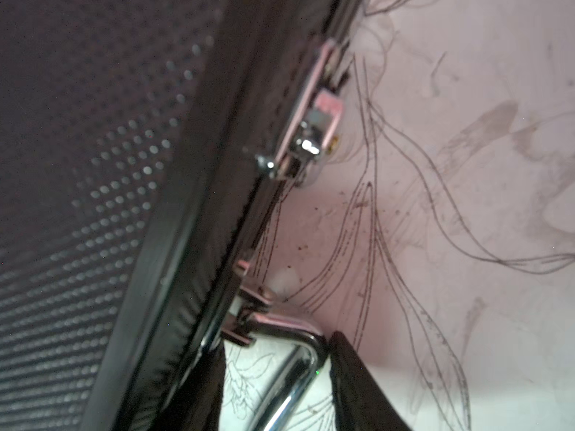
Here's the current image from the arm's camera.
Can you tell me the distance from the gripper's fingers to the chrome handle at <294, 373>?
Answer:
1.5 centimeters
